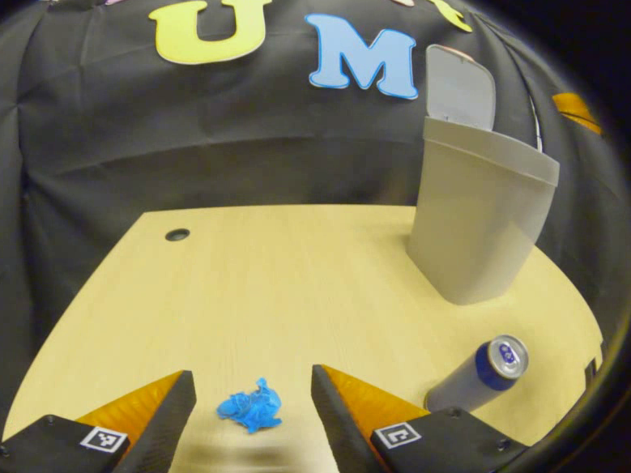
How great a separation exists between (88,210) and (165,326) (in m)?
0.626

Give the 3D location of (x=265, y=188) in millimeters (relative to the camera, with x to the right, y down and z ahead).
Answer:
(-139, -159, 724)

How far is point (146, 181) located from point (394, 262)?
0.676m

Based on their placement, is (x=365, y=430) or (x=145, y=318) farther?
(x=145, y=318)

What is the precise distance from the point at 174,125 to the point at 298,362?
684 mm

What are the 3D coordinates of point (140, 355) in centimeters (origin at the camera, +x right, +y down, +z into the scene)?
(-20.0, 16.0, 22.3)

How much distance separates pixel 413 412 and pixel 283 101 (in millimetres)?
739

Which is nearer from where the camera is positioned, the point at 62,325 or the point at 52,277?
the point at 62,325

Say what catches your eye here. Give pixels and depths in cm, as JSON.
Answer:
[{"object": "desk", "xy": [249, 284], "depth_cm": 37.6}]

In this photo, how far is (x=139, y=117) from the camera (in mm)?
511

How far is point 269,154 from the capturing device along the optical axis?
67.9cm

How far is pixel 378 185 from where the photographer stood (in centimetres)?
82.1

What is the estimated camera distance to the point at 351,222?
615 mm

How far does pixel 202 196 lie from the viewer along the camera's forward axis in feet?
2.240

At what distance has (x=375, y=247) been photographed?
51.7cm

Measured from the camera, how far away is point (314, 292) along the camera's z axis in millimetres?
377

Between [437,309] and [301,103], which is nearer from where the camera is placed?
[437,309]

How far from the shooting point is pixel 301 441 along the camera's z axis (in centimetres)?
17.1
